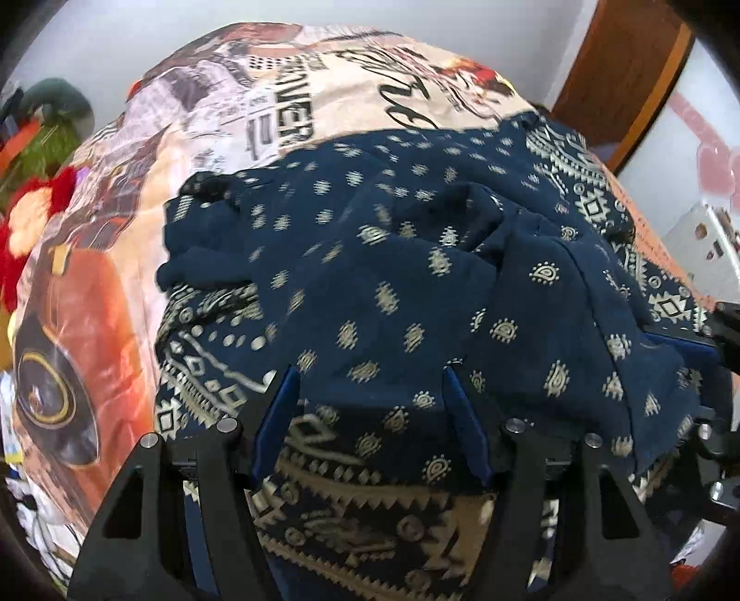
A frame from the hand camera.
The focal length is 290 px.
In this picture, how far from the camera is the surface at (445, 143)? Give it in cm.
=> 19.8 cm.
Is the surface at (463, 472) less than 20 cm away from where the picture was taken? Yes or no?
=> Yes.
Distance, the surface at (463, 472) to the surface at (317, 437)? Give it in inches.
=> 2.5 in.
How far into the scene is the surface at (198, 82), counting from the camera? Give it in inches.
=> 13.1 in.
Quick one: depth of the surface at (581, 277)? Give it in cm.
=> 8.9 cm.
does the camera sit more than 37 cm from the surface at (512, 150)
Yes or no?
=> No.
